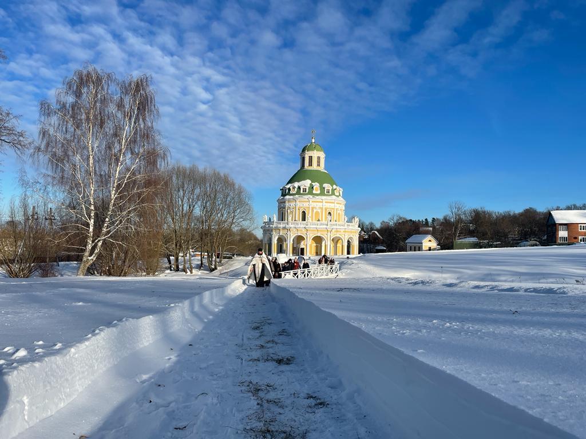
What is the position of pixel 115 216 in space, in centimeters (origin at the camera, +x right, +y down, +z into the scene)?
(-944, -17, 2008)

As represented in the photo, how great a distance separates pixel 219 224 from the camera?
44500 millimetres

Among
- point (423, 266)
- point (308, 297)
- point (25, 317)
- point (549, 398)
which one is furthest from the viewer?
point (423, 266)

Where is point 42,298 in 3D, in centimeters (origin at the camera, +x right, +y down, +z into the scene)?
(-611, 192, 922)

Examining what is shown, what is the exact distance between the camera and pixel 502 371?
3.14 meters

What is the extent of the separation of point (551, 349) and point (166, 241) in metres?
40.6

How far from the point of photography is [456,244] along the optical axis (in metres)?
66.2

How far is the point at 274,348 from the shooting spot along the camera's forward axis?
6559 millimetres

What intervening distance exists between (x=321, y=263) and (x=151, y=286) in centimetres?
2245

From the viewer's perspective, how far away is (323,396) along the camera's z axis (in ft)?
14.2

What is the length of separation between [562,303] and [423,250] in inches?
2831

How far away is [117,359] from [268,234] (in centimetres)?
5685

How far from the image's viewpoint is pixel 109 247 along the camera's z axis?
21969 mm

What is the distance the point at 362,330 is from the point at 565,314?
173 inches

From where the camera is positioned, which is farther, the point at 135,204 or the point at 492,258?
the point at 492,258

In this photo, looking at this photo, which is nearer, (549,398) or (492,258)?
(549,398)

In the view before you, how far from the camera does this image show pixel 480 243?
70.7 m

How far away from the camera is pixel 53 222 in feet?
70.6

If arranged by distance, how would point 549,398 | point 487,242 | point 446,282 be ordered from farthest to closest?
1. point 487,242
2. point 446,282
3. point 549,398

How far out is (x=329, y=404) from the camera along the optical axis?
4105mm

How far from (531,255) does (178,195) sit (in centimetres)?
3422

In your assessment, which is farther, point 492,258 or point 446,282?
point 492,258

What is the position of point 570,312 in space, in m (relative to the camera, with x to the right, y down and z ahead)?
(5.01, 1.69, 6.82)
